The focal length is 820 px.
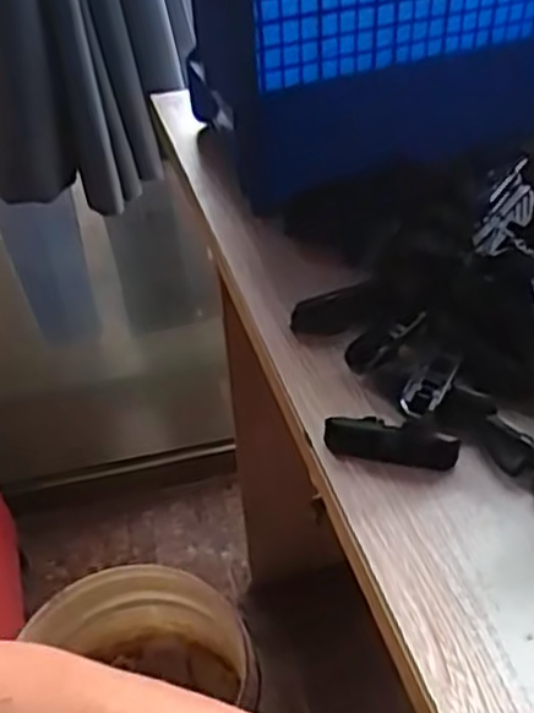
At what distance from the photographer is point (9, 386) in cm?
144.4

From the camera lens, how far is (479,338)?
46.8 cm

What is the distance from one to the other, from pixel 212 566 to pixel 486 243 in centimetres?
92.7

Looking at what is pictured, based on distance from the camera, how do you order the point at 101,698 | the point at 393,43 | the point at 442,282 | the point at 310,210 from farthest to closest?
the point at 393,43
the point at 310,210
the point at 442,282
the point at 101,698

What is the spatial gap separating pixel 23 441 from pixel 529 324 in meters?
1.237

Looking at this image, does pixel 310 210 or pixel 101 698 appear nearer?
pixel 101 698

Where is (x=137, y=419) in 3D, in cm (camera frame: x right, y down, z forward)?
(-22.2, 11.8, 151.1)

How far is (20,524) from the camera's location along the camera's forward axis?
1.405 metres

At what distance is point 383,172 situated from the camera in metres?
0.593

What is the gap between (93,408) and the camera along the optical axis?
58.71 inches

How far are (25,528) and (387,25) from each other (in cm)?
103.8

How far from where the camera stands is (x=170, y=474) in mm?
1342

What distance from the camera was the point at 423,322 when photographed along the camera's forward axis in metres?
0.492

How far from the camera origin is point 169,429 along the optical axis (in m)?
1.533

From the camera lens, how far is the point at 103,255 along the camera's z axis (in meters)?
1.162

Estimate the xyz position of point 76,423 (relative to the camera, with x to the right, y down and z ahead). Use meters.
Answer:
(-0.326, 0.124, 1.512)

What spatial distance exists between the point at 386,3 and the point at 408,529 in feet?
1.483

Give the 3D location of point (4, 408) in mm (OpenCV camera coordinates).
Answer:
(-435, 96, 1481)

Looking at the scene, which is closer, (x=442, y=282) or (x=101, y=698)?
(x=101, y=698)

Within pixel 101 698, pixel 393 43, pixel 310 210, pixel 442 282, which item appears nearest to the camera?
pixel 101 698

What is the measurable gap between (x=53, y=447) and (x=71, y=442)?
0.118ft

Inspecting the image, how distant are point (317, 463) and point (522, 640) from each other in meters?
0.152

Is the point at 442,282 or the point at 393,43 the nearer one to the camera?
the point at 442,282
